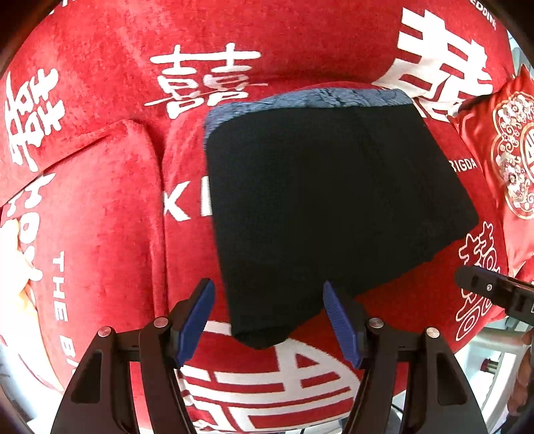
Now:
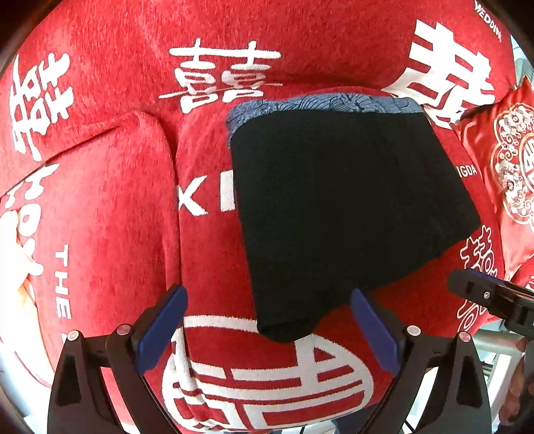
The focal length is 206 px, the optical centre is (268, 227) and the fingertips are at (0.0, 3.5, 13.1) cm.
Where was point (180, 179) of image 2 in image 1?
[166, 185]
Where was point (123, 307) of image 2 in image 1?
[113, 309]
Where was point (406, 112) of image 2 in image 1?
[394, 104]
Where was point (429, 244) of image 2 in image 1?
[421, 245]
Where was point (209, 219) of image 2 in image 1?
[192, 224]
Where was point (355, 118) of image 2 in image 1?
[335, 113]
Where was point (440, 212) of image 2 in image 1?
[431, 211]
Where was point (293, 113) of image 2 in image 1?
[266, 113]
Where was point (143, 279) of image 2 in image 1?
[131, 283]
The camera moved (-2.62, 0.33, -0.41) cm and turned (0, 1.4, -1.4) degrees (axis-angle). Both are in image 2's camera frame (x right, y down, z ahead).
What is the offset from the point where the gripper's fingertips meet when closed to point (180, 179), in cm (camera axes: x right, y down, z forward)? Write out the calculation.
Match in image 1: (166, 185)
Lens distortion: too large to triangulate
Estimated depth ≈ 25.2 cm
Right of the camera ≈ -11.7 cm
Down from the camera ≈ -6.5 cm
Offset = (right, down, depth) - fingertips = (-11.7, -6.5, 25.2) - (0.0, 3.5, 13.1) = (-11.7, -10.0, 12.1) cm
Between the fingers? no
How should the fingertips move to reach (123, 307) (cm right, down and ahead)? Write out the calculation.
Match in image 1: (113, 309)
Lens distortion: too large to triangulate
Estimated depth ≈ 18.5 cm
Right of the camera ≈ -17.0 cm
Down from the camera ≈ 9.4 cm
Offset = (right, down, depth) - fingertips = (-17.0, 9.4, 18.5) - (0.0, 3.5, 13.1) = (-17.0, 5.9, 5.4) cm
Between the fingers? no
